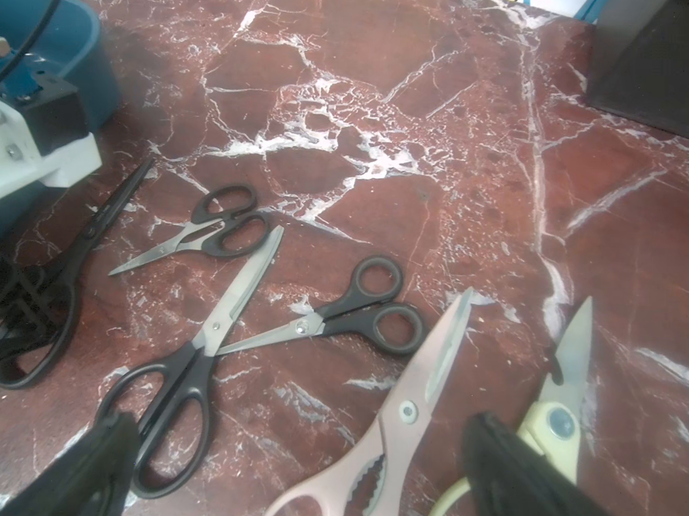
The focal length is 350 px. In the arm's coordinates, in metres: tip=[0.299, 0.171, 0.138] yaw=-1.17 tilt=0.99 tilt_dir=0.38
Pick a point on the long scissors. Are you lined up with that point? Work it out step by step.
Long scissors: pixel (355, 314)
Going straight down, the gripper lands at: (294, 439)
Offset right in the picture ≈ 0.040 m
Offset up in the picture ≈ 0.067 m
Picture right, in the arm's axes = (cos(yaw), sin(yaw)) = (cos(-1.17), sin(-1.17)) = (0.390, -0.921)
Picture up, in the arm's axes = (-sin(yaw), cos(yaw)) = (0.921, 0.390)
Move = offset right × picture right + offset up × picture up = 0.040 × (0.390, -0.921) + 0.067 × (0.921, 0.390) = (0.077, -0.011) m
New position = tip + move = (0.299, 0.171) + (0.077, -0.011) = (0.376, 0.160) m
Length of the move = √(0.077² + (-0.011)²) = 0.078 m
Lined up (within 0.02 m)? 0.078 ≥ 0.02, so no
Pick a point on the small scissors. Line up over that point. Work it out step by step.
Small scissors: pixel (235, 217)
Going straight down, the gripper lands at: (294, 439)
Offset right in the picture ≈ -0.046 m
Offset up in the picture ≈ 0.139 m
Picture right, in the arm's axes = (cos(yaw), sin(yaw)) = (cos(-1.17), sin(-1.17)) = (0.390, -0.921)
Picture up, in the arm's axes = (-sin(yaw), cos(yaw)) = (0.921, 0.390)
Move = offset right × picture right + offset up × picture up = -0.046 × (0.390, -0.921) + 0.139 × (0.921, 0.390) = (0.110, 0.097) m
New position = tip + move = (0.299, 0.171) + (0.110, 0.097) = (0.409, 0.268) m
Length of the move = √(0.110² + 0.097²) = 0.147 m
Lined up before moving (within 0.02 m)? 0.147 ≥ 0.02, so no
